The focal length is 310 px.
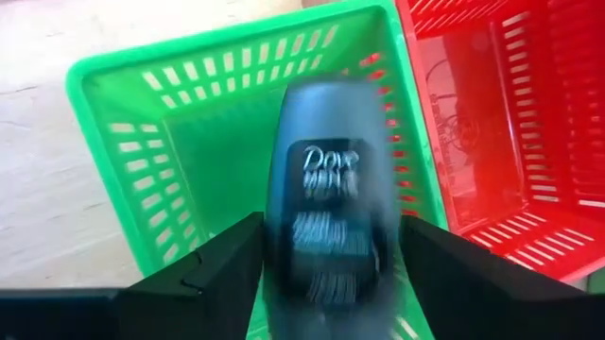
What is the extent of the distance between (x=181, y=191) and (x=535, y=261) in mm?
184

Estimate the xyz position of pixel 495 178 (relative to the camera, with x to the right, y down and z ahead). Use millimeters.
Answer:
(124, 4, 198)

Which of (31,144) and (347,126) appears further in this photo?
(31,144)

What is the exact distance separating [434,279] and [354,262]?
22 mm

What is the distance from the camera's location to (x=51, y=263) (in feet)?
0.470

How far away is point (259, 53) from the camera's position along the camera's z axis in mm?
112

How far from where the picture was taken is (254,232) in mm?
90

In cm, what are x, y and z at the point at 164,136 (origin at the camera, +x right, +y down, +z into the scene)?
(-6.7, -1.7, 14.5)

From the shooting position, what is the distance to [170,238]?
120mm

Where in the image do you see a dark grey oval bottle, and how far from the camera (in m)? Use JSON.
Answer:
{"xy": [330, 189], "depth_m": 0.089}

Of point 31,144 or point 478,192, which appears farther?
point 478,192

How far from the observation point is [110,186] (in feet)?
0.305

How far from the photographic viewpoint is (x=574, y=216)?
179 millimetres

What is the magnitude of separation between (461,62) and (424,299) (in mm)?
153

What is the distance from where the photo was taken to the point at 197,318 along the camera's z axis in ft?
0.181

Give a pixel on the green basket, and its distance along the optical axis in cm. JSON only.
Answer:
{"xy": [170, 123], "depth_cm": 14.7}

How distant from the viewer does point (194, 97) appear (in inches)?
5.38

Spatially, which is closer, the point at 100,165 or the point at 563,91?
the point at 100,165

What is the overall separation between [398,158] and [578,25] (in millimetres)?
120
